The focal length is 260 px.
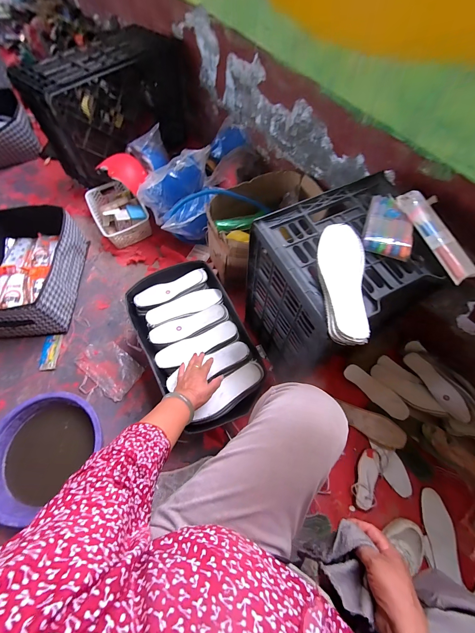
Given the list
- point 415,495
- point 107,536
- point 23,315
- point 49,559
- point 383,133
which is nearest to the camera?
point 49,559

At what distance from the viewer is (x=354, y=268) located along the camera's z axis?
0.450 metres

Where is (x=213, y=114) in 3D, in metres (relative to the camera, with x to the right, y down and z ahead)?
(-0.110, -0.938, 1.209)

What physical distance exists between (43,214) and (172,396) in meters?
1.014

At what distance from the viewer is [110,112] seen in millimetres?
1069

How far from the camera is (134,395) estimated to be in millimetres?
820

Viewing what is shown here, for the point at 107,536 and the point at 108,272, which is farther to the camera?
the point at 108,272

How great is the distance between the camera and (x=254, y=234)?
0.531m

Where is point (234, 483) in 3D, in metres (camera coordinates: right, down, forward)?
(-0.004, 0.220, 0.342)

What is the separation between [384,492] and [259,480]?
0.596 m

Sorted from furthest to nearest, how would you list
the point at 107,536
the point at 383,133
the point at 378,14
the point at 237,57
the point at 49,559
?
the point at 237,57 → the point at 383,133 → the point at 378,14 → the point at 107,536 → the point at 49,559

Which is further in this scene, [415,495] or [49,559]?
[415,495]

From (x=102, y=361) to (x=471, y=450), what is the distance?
3.862 ft

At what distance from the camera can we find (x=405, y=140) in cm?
59.9

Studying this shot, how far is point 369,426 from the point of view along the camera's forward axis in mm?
771

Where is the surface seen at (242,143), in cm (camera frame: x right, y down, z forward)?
(2.1, -70.8, 106.7)

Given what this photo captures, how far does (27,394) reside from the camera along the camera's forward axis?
0.829 m

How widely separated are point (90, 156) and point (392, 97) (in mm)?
1087

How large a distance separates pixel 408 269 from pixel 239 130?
93.1 centimetres

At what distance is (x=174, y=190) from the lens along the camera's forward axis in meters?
0.889

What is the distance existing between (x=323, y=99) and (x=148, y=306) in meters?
0.764

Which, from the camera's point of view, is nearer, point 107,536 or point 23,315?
point 107,536

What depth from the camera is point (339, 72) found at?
24.91 inches
